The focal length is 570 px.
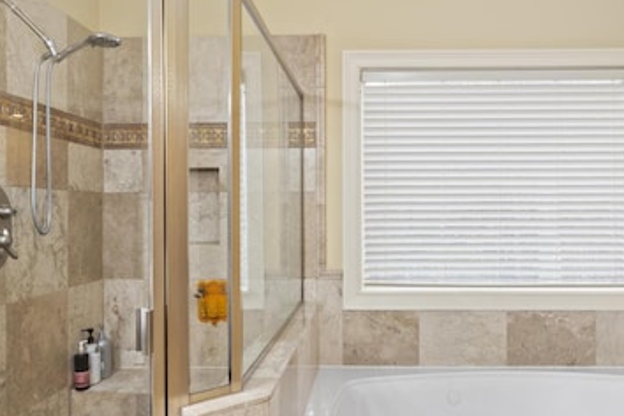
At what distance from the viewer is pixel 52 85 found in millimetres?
1446

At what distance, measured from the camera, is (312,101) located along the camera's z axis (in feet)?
8.30

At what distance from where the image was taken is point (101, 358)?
144 cm

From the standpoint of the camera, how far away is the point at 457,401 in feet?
7.57

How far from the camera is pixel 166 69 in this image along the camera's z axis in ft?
4.62

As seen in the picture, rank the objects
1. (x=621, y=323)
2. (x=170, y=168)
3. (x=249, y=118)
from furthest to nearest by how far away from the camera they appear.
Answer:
1. (x=621, y=323)
2. (x=249, y=118)
3. (x=170, y=168)

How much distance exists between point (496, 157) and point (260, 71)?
1.20 meters

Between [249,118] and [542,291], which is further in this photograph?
[542,291]

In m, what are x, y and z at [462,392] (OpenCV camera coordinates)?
(0.64, 0.77, 2.32)

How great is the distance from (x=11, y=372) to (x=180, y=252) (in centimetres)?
49

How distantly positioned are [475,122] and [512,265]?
660mm

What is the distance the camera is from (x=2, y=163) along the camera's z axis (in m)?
1.39

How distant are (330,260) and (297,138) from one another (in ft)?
1.84

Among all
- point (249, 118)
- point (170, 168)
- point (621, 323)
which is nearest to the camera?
point (170, 168)

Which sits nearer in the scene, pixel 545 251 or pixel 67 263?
pixel 67 263

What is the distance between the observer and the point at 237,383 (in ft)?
4.93

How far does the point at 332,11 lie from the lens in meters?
2.54

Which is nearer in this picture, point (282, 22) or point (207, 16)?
point (207, 16)

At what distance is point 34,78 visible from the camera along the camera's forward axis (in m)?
1.42

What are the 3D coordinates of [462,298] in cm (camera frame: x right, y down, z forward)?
(68, 40, 247)

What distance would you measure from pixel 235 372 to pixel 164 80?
77 centimetres

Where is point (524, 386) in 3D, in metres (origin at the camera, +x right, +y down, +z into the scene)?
(0.90, 0.76, 2.31)

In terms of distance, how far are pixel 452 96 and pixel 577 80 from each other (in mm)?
556
